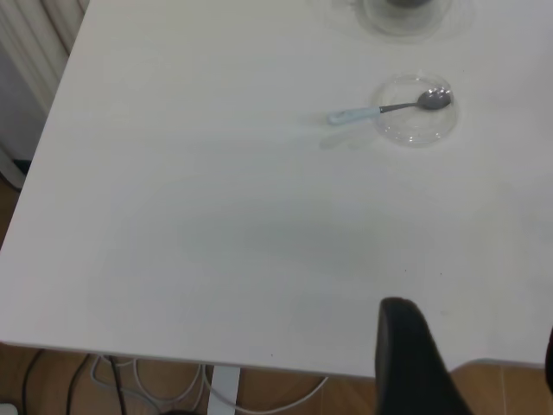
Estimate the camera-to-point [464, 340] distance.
454mm

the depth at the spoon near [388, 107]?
558mm

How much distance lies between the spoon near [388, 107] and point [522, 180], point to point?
150mm

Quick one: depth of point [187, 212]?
514mm

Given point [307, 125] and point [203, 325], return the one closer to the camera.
Point [203, 325]

